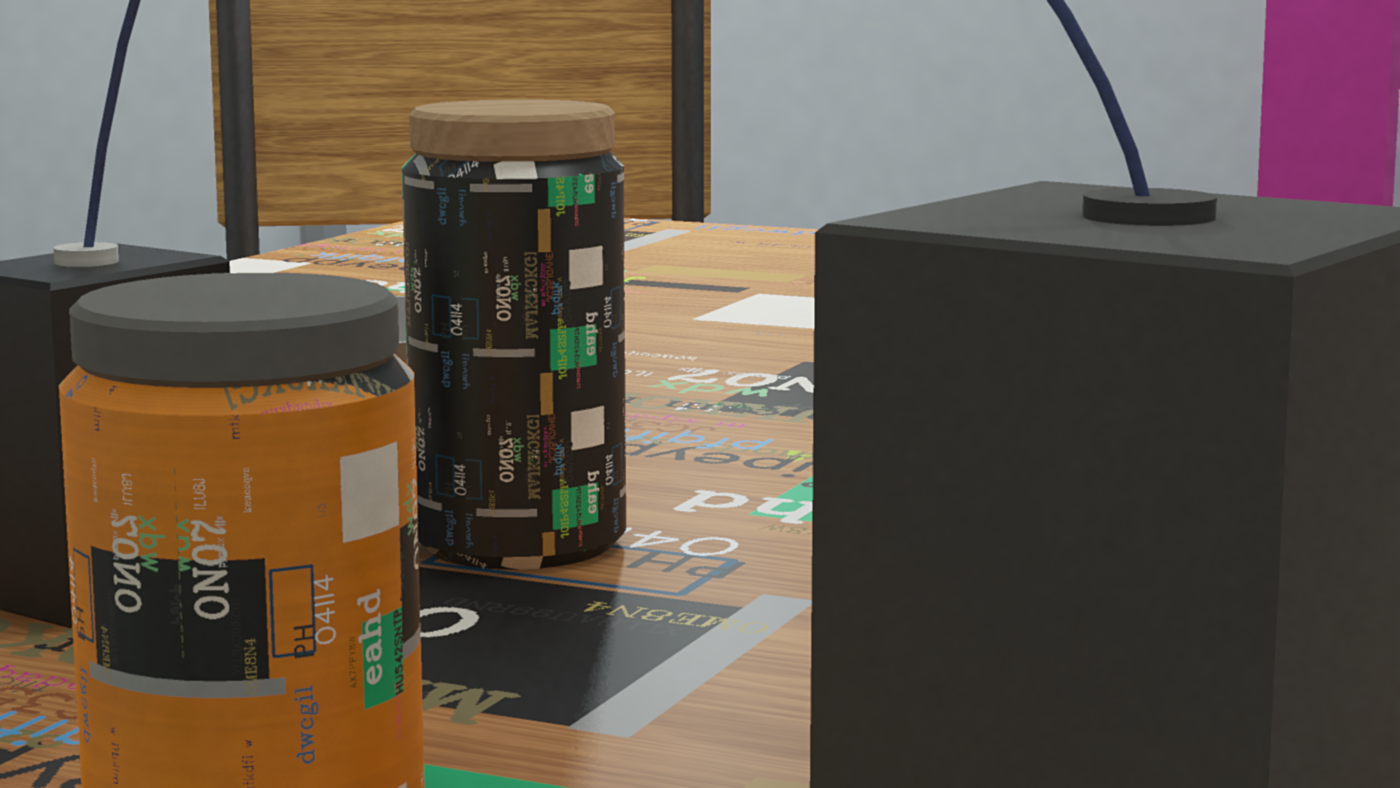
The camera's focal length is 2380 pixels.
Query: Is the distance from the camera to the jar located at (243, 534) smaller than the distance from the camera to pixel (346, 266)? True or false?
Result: true
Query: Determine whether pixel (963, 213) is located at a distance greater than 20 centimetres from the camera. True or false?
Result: true
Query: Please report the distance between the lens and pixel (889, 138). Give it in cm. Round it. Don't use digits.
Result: three hundred fifty-nine centimetres
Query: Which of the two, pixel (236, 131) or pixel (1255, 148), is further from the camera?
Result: pixel (1255, 148)
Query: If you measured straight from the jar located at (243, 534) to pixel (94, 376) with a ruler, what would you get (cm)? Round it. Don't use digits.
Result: five centimetres
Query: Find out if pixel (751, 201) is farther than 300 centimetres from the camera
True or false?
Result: true
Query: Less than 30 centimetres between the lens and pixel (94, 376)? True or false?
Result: false
